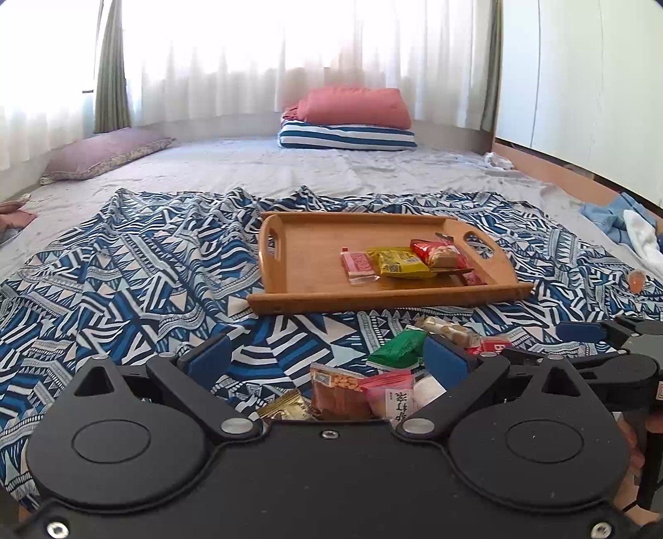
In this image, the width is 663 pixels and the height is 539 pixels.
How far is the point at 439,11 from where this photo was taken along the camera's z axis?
1.32 metres

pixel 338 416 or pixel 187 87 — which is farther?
pixel 187 87

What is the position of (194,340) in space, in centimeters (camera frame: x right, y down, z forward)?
(-13.5, 7.8, 28.1)

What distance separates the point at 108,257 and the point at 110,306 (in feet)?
0.48

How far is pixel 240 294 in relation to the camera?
0.35 meters

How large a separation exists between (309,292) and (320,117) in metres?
1.19

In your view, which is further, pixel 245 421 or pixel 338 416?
pixel 338 416

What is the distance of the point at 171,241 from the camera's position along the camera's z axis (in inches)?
18.58

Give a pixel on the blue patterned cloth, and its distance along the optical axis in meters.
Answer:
(124, 290), 0.345 meters

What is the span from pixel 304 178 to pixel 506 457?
864mm

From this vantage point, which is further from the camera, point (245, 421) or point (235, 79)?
point (235, 79)

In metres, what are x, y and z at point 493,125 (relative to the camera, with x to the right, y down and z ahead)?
(1.009, -0.839, 1.588)

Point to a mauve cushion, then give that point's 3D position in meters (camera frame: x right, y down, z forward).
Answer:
(104, 156), at (-0.987, -0.460, 1.028)

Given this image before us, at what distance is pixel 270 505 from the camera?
39mm

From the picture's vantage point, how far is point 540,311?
35.3 centimetres

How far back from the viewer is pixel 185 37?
125.5 centimetres

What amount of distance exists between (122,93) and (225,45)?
64.8 cm

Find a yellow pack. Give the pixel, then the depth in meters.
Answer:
(398, 262), 0.402 meters

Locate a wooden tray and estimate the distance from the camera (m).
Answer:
(307, 261), 0.431 m

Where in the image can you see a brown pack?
(336, 392)

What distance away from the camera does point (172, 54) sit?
4.235ft

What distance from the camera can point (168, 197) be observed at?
0.68m

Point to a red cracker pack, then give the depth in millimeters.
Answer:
(439, 254), 396 millimeters
